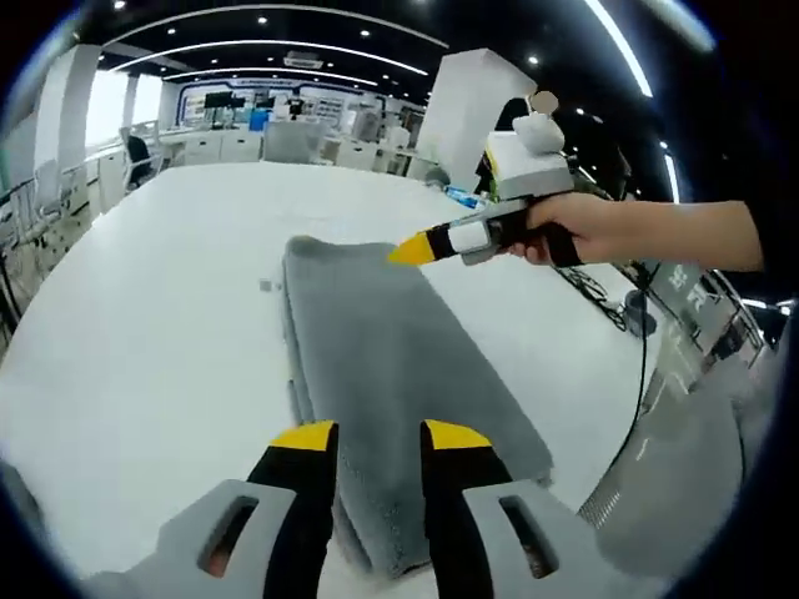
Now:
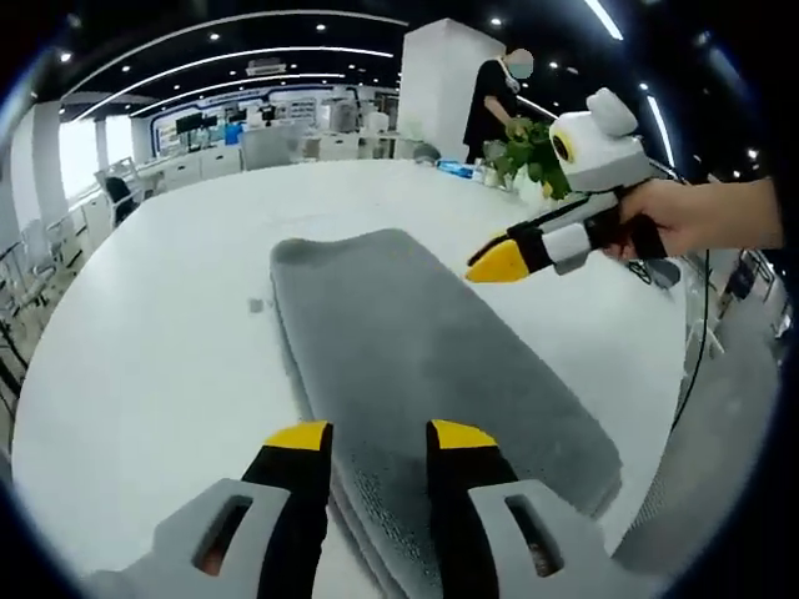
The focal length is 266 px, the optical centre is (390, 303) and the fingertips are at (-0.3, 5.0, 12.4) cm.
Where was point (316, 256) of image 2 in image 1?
[325, 254]
